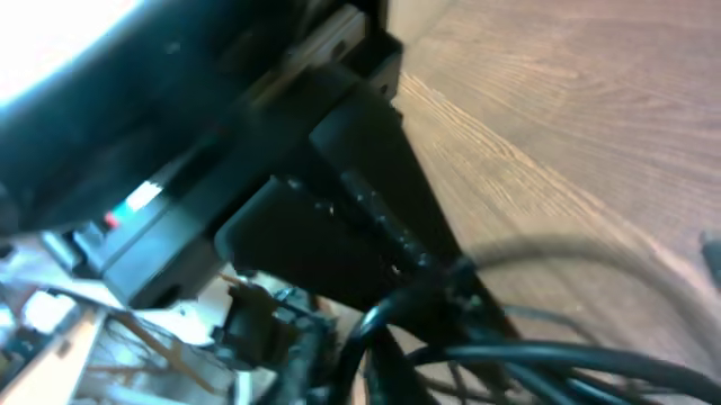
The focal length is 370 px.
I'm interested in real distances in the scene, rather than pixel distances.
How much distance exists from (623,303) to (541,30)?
17.72 inches

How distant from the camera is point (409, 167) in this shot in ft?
0.269

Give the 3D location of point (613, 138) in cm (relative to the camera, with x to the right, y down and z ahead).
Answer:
(27.3, -6.6, 38.8)

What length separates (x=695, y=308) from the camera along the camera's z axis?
26.8cm

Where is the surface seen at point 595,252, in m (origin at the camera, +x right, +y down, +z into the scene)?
(0.220, 0.048, 0.336)

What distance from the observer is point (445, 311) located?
8.4 cm

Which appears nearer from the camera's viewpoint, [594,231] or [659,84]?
[594,231]

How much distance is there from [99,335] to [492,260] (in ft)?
5.378

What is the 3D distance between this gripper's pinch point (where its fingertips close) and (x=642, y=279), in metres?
0.314

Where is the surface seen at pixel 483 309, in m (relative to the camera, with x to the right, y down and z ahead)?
(0.030, 0.026, 0.086)

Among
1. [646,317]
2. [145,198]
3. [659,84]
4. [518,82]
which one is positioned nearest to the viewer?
[145,198]

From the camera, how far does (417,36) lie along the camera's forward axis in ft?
2.864

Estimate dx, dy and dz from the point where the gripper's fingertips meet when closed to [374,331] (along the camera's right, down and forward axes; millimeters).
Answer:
(4, -7, -17)

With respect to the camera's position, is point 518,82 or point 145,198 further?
point 518,82

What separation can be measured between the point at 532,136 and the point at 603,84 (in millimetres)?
97

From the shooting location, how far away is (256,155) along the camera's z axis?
0.077m

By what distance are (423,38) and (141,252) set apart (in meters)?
0.885

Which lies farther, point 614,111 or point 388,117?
point 614,111

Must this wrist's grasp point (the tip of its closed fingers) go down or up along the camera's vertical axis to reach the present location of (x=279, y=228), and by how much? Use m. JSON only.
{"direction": "up", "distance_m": 0.029}

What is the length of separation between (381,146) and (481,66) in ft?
2.052

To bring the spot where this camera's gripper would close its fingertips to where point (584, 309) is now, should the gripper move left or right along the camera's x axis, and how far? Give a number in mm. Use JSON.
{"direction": "right", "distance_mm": 197}

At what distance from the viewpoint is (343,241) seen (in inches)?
3.08

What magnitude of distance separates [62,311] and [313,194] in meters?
2.022

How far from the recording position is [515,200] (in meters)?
0.428

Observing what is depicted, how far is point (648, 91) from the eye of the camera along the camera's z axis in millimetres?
391

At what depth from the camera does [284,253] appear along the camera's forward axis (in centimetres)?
7.6

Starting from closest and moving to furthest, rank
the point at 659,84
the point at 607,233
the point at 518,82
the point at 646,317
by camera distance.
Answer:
1. the point at 646,317
2. the point at 607,233
3. the point at 659,84
4. the point at 518,82
